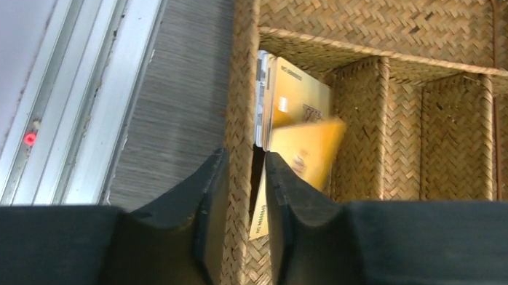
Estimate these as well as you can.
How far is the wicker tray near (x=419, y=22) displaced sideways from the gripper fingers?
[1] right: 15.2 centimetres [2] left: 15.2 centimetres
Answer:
1
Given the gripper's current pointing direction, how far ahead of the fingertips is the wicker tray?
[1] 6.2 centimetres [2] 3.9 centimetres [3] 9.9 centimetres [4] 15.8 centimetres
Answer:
4
